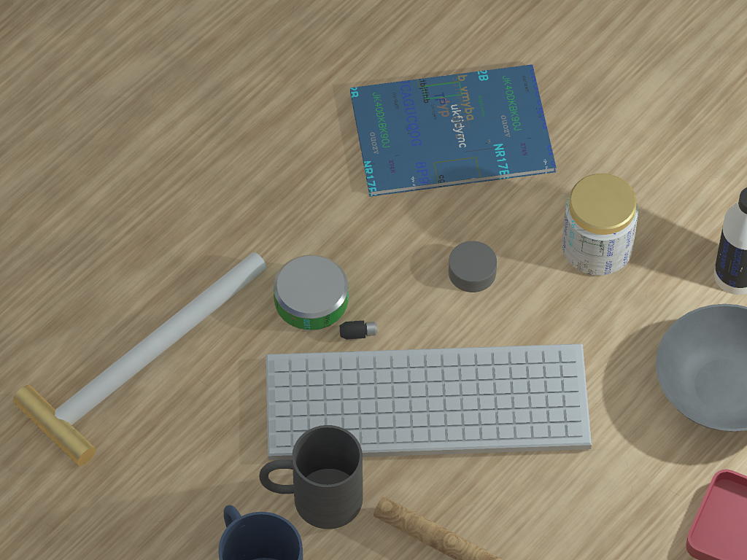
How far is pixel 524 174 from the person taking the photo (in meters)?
3.33

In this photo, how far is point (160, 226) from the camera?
329.8 centimetres

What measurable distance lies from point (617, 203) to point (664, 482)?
12.63 inches

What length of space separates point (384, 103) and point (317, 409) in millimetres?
428

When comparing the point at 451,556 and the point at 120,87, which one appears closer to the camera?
the point at 451,556

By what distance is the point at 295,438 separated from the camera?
3.13m

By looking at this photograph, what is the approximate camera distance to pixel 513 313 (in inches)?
127.37

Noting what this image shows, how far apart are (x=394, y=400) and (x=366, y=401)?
0.102 feet

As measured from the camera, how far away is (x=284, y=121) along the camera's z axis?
3.38 meters

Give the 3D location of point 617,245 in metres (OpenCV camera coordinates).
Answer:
(0.276, -0.039, 3.207)

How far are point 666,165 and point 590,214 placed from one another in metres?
0.20

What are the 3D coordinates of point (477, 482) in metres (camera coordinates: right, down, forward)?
(0.115, 0.223, 3.121)

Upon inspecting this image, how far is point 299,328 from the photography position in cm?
321.9

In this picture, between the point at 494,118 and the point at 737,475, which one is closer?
the point at 737,475

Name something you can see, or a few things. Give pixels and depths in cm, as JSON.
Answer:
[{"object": "mug", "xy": [322, 476], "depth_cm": 312.1}, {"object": "hammer", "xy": [130, 364], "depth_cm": 317.3}]

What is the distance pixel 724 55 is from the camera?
3.43m

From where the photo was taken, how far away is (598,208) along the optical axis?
10.468 ft

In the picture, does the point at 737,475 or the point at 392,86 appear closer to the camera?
the point at 737,475
